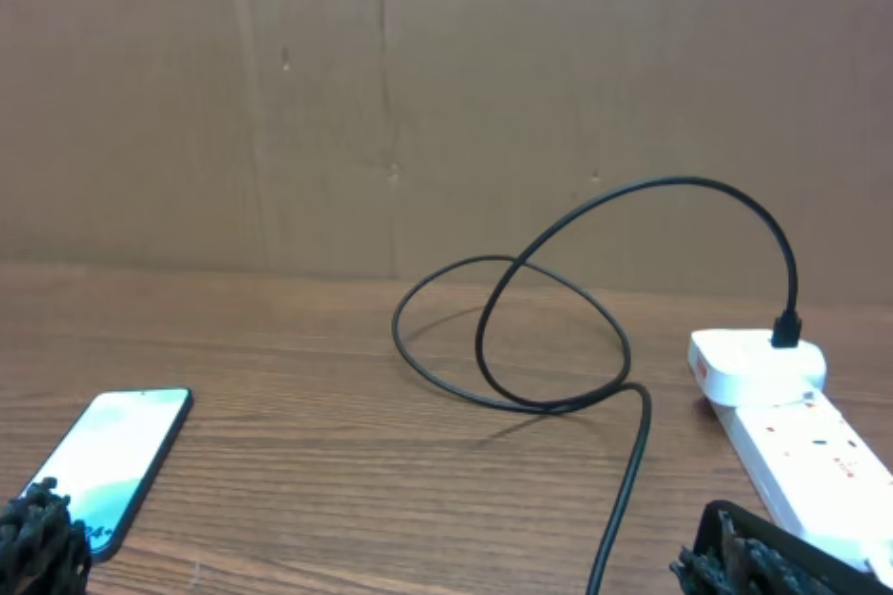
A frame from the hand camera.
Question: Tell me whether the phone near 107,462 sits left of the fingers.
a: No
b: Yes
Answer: b

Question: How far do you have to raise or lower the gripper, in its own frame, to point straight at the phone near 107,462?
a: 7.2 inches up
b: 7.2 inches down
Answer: b

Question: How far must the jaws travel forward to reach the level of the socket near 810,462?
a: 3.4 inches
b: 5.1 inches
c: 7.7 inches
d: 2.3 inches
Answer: c

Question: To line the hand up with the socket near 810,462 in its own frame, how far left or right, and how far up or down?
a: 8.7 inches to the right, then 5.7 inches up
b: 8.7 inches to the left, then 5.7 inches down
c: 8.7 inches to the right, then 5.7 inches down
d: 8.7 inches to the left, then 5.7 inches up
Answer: c

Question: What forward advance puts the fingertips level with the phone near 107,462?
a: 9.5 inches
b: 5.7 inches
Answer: a

